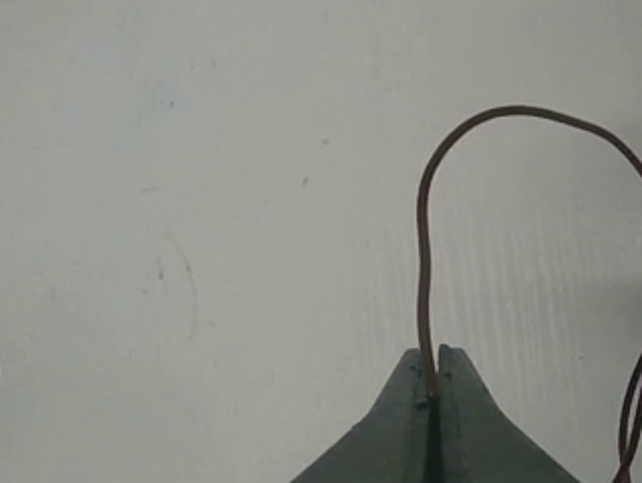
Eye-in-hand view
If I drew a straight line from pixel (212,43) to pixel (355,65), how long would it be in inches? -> My estimate is 2.8 inches.
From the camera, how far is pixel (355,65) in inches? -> Maybe 10.8 inches.
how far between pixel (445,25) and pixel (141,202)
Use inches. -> Looks like 6.2 inches.
